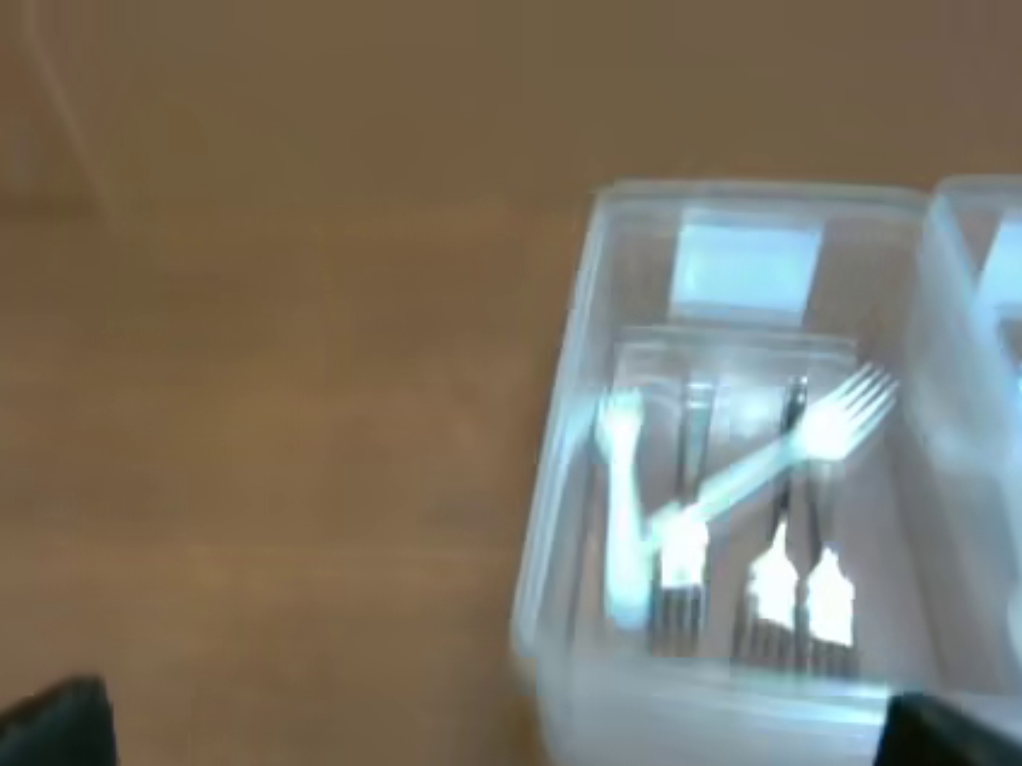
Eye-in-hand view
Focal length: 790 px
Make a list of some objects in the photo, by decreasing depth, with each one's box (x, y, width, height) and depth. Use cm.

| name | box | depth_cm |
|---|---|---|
| white plastic fork | [643, 365, 256, 191] | 44.5 |
| white plastic fork | [597, 389, 55, 242] | 44.3 |
| silver metal fork | [650, 372, 68, 283] | 36.7 |
| silver metal fork | [800, 469, 58, 210] | 35.4 |
| silver metal fork | [734, 379, 73, 293] | 35.1 |

